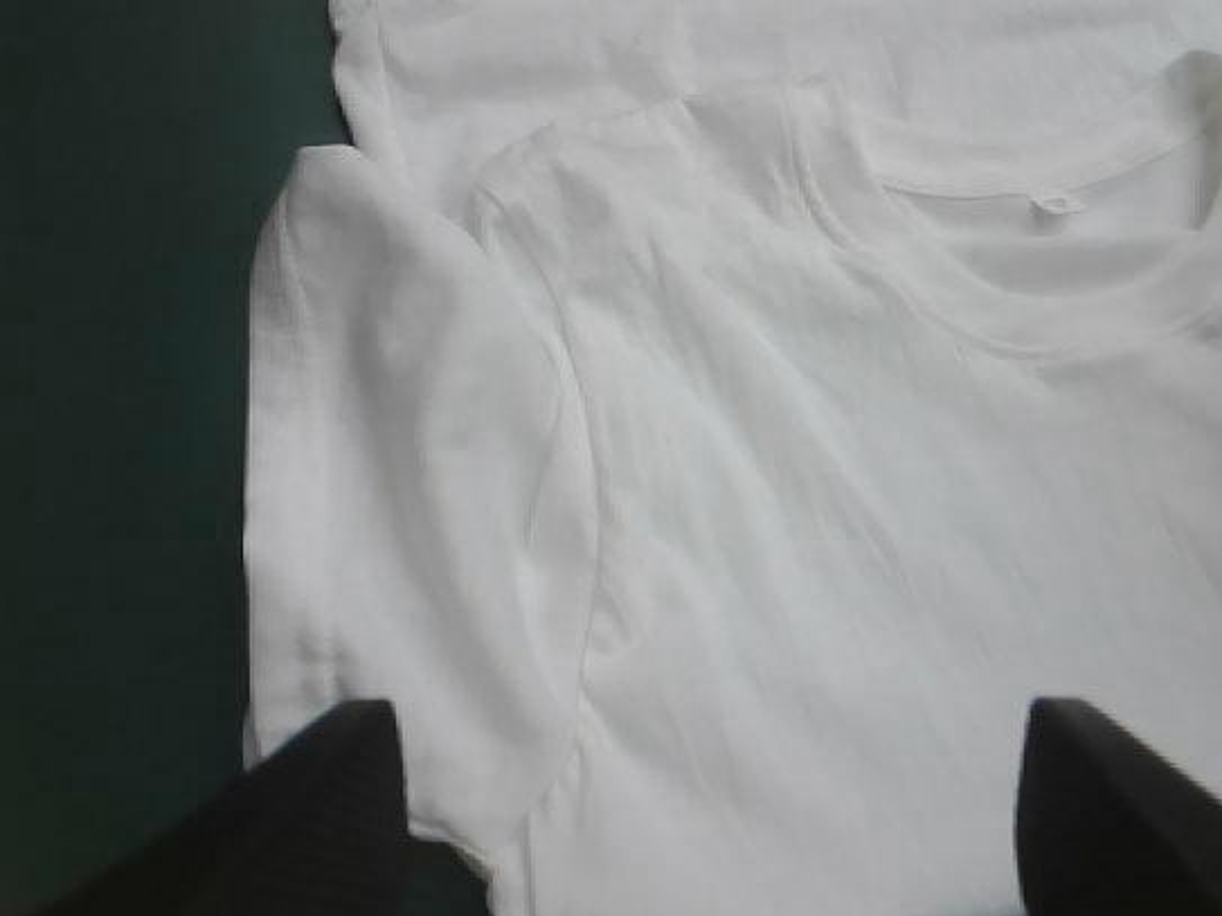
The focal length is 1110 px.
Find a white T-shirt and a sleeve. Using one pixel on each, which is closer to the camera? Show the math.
White T-shirt: at (793, 433), depth ≈ 33.5 cm
Sleeve: at (417, 455), depth ≈ 29.5 cm
Compare the depths: 29.5 < 33.5
Answer: sleeve
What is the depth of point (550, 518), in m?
0.306
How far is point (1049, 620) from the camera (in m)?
0.336
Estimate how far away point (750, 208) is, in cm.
35.5
